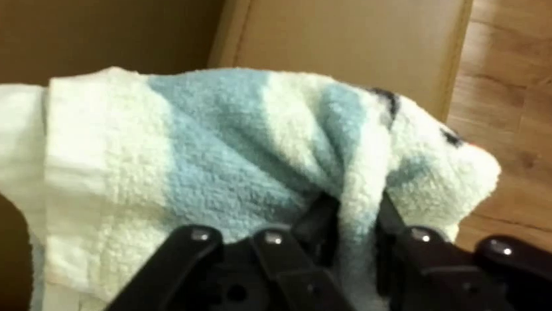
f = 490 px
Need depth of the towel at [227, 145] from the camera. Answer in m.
0.150 m
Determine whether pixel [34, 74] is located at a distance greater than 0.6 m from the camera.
Nope
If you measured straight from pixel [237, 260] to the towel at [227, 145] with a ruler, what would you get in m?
0.039 m
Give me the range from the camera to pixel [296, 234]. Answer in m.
0.134 m
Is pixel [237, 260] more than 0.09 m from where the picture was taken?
Yep
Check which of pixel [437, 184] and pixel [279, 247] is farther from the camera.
Pixel [437, 184]
